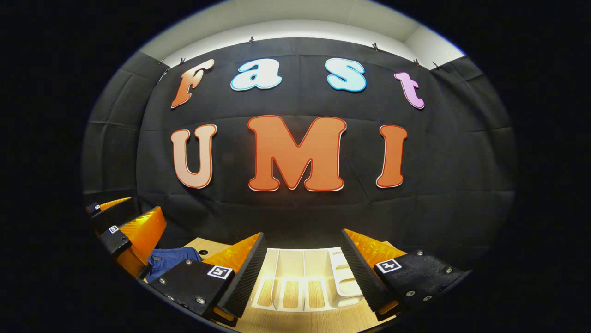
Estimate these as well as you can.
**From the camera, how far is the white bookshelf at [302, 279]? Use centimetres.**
41.0 cm.

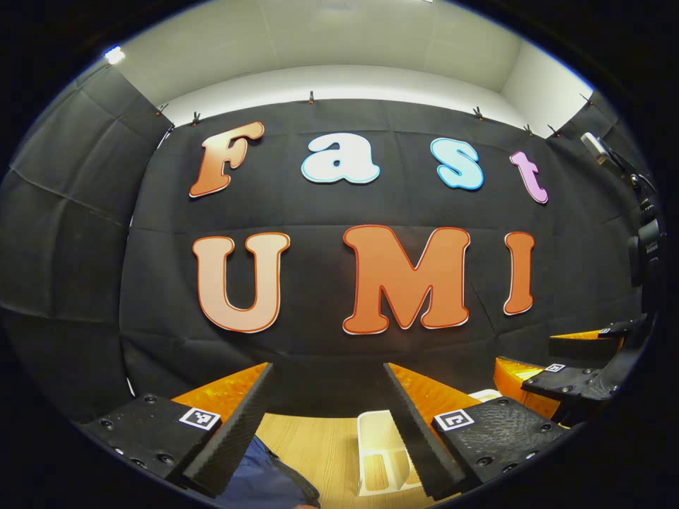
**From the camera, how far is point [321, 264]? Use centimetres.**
59.0 cm.

